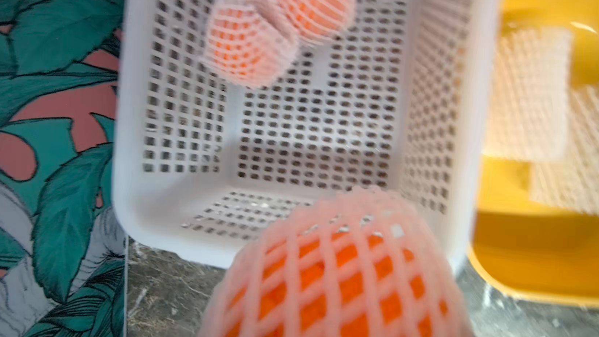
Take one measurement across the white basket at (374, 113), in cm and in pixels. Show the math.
Physical size ≈ 26.7 cm
Opposite edges: (118, 108), (486, 112)
Apparent size = √((486 − 118)² + (112 − 108)²) = 368 px
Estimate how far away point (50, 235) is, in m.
0.273
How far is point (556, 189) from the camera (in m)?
0.207
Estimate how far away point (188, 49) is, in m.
0.232
